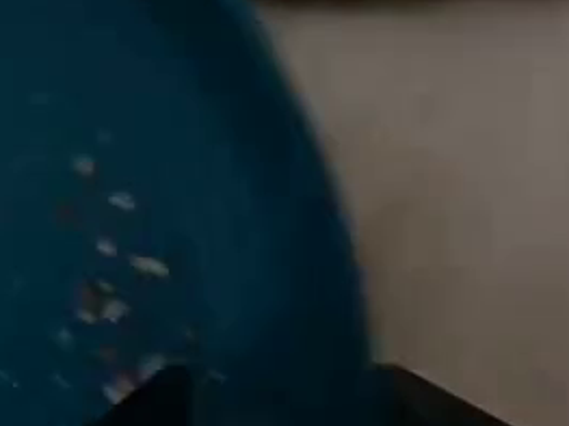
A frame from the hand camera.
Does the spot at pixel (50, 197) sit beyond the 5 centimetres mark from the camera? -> Yes.
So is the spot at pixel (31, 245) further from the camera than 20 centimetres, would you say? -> No.
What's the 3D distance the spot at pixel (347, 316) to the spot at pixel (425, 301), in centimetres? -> Approx. 1.3 centimetres.
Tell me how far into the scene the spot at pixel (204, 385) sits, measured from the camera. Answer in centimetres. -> Approx. 10.9 centimetres.
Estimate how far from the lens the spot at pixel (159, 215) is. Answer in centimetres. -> Approx. 10.8 centimetres.
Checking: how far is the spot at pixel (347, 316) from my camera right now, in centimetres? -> Approx. 11.1 centimetres.
